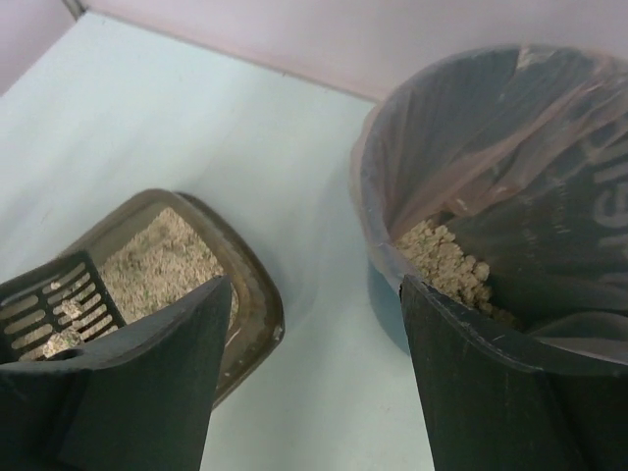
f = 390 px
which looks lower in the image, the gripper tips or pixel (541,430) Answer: Pixel (541,430) is lower in the image.
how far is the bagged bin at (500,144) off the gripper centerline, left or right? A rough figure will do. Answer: Maybe 16 centimeters right.
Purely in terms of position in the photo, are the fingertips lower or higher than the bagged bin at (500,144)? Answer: In the photo, the fingertips appear lower than the bagged bin at (500,144).
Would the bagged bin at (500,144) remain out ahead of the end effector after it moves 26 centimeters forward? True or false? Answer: false
